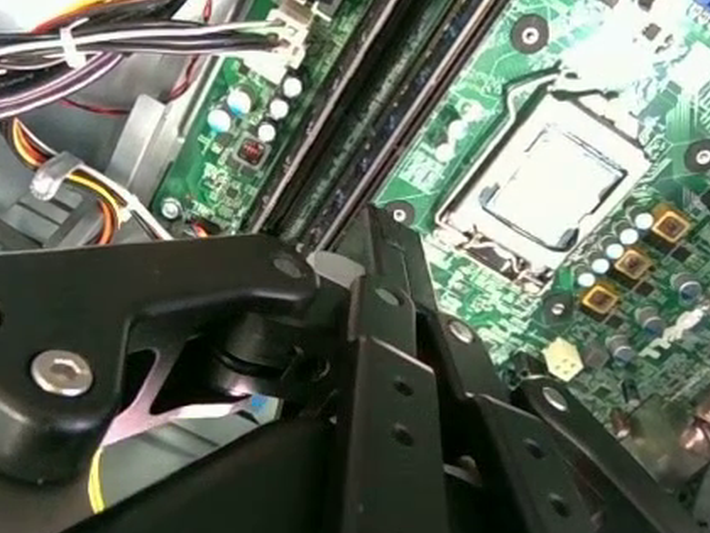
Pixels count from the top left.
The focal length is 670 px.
**Question:** Which is the more faraway one, point [648, 456] or point [9, 481]? Tell me briefly.
**Answer:** Probably point [648, 456].

**Question:** What's the camera's distance to point [279, 225]? Roughly is fine. Tell me briefly.
**Answer:** Around 0.25m.

**Question:** Which one's nearer, point [70, 293] or point [649, 78]? Tell me briefly.
**Answer:** That's point [70, 293].

